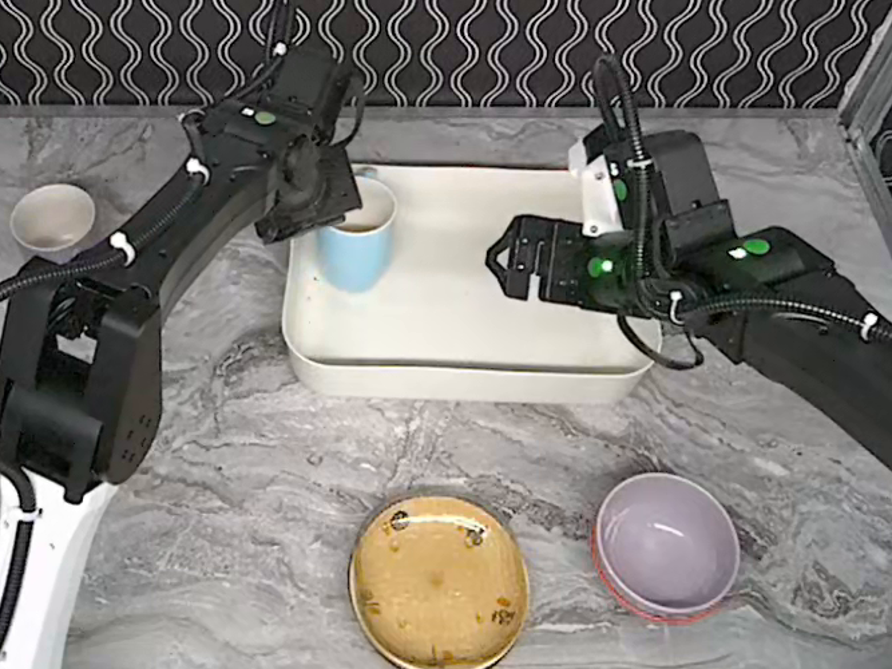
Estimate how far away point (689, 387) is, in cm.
100.2
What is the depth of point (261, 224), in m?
0.925
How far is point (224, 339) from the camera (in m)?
1.030
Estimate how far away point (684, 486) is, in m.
0.838
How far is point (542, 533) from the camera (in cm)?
90.1
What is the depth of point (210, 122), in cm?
74.7
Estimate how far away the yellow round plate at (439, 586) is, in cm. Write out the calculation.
True size ≈ 15.2 cm
Edges: (363, 634), (515, 539)
Size in pixels = √((515 − 363)² + (634 − 539)²) = 179 px
Focal length ≈ 1000 px
Distance = focal length × true size ÷ size in pixels = 1000 × 15.2 ÷ 179 = 84.9 cm
